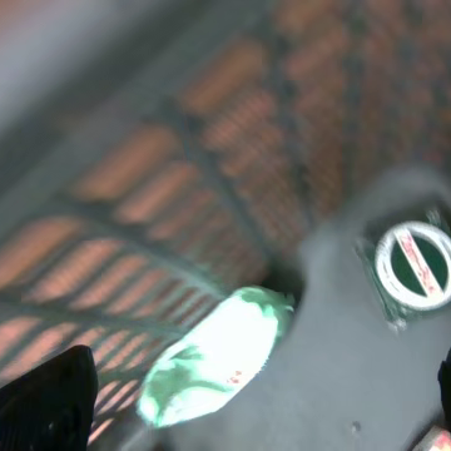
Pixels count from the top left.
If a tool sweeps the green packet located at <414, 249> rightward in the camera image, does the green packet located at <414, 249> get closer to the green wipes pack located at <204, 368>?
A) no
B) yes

A

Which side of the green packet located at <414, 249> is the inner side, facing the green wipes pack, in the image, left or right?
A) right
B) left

B

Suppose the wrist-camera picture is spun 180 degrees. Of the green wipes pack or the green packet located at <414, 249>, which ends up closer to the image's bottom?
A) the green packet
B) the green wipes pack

A

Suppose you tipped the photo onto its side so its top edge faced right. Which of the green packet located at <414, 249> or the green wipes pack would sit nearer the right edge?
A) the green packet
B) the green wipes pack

A

